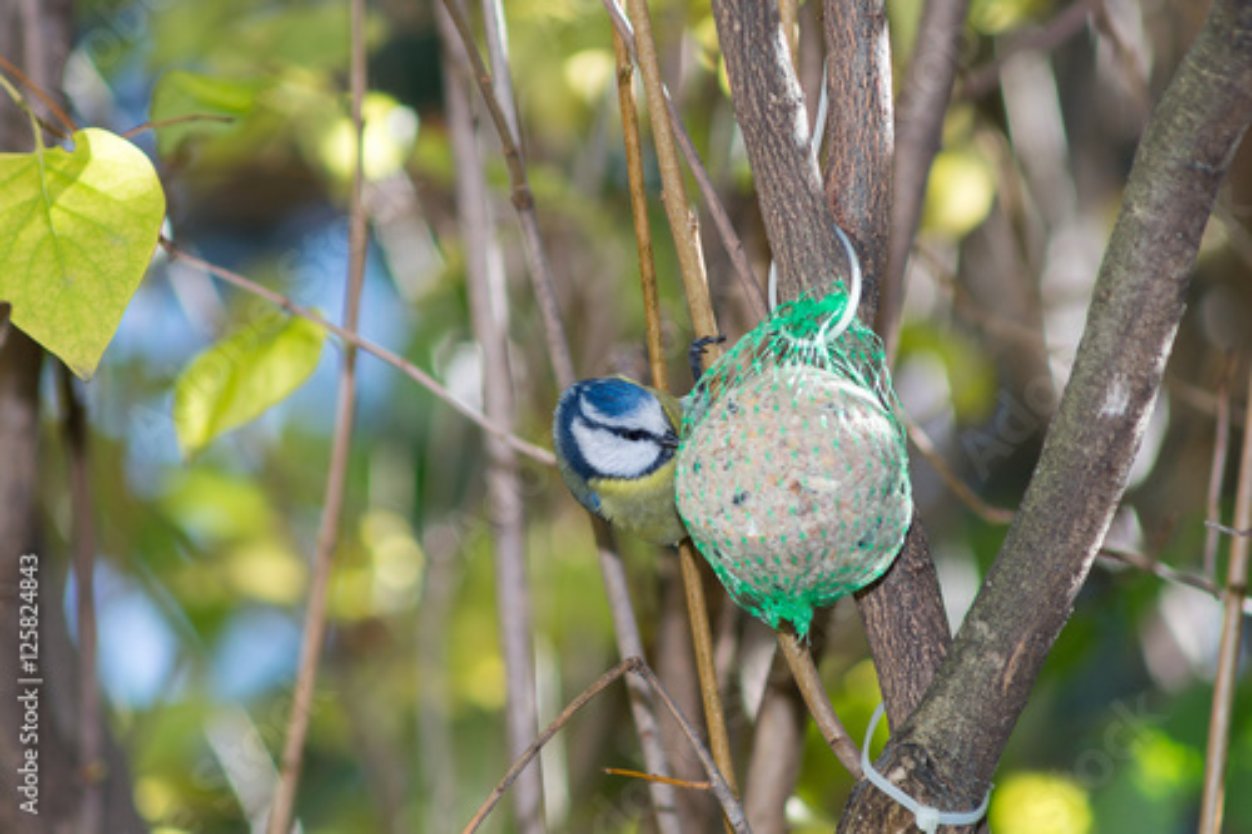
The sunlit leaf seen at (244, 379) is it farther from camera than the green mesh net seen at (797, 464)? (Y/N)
Y
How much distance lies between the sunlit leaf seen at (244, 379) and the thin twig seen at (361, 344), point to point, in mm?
Just about 36 millimetres.
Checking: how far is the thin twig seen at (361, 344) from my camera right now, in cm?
47.1 centimetres.
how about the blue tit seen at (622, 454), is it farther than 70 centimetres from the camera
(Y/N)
N
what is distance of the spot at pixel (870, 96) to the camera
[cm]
The depth is 41.4 centimetres.
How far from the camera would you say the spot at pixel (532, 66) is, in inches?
26.2 inches or so.
